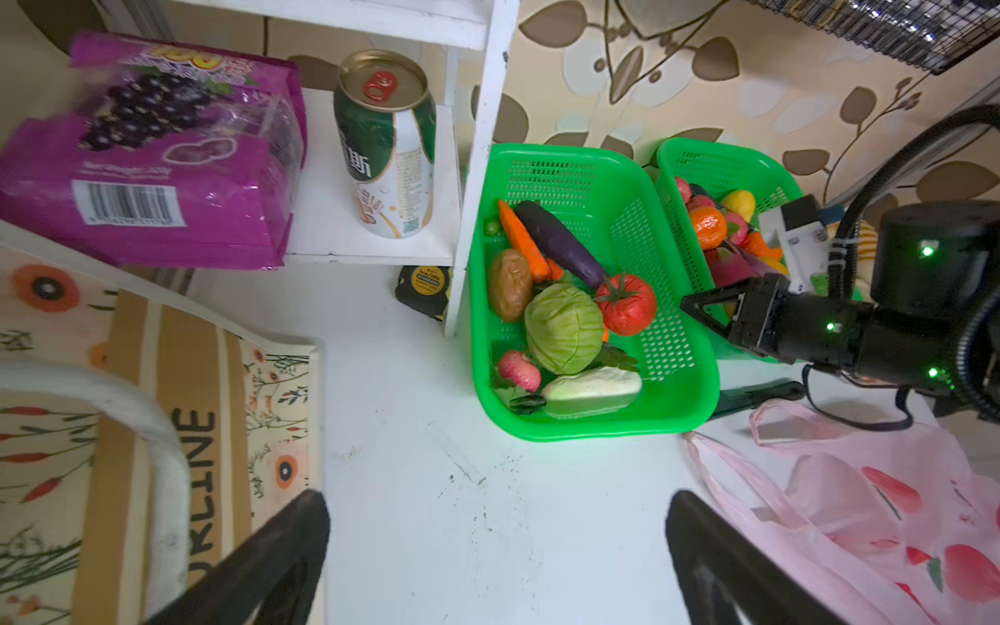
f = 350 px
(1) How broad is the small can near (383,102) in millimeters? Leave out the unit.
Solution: 61
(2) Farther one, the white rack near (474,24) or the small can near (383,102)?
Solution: small can
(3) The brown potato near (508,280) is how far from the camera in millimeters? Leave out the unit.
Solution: 430
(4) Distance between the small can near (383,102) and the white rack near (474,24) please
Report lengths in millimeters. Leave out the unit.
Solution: 77
